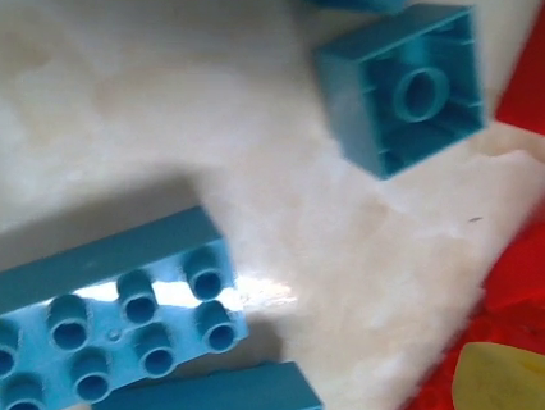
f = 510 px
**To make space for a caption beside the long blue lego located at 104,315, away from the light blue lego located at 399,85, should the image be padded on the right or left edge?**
Left

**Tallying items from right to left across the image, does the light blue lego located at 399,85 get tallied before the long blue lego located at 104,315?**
Yes

